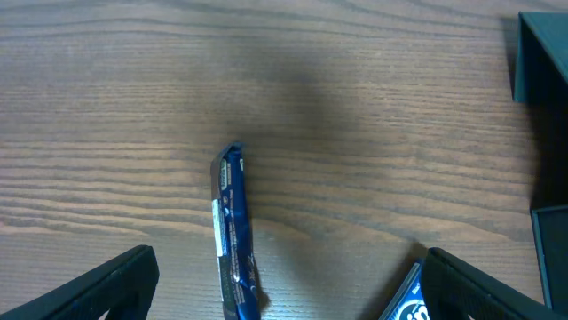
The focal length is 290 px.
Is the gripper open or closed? Open
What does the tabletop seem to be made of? Wood, or a wood-look material
Distance of the point at (232, 231) from camera < 100mm? no
From where this photo was taken, how far away is the spot at pixel (66, 60), in mm? No need to be exact. approximately 286mm
Depth estimate for the spot at pixel (323, 242), please. Use mm. No need to be exact. approximately 234mm
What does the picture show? A gripper's two dark fingers reach over a wood-grain table with a thin blue and white item on it, another small item partly hidden by the right finger, and a dark teal object at the right edge.
